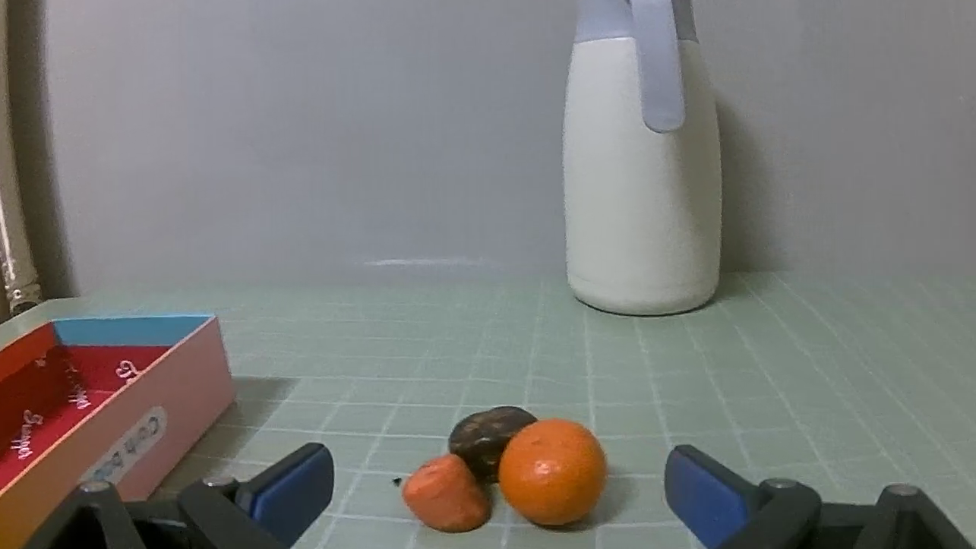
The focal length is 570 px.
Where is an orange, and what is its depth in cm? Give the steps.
Location: (554, 468)
Edge pixels: (522, 514), (585, 427)
Size in the image = sqrt((585 - 522)^2 + (514 - 427)^2) = 107 px
Actual size: about 4.2 cm
Distance from the camera = focal length * actual size / size in the image = 570 * 4.2 / 107 = 22.4 cm
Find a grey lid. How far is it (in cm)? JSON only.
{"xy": [605, 12], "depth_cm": 37.0}
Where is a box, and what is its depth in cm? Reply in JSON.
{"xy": [82, 399], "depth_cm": 33.0}
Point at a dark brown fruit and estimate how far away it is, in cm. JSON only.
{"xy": [478, 437], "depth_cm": 24.2}
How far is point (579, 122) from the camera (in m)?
0.407
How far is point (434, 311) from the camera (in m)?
0.473
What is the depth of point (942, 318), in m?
0.381
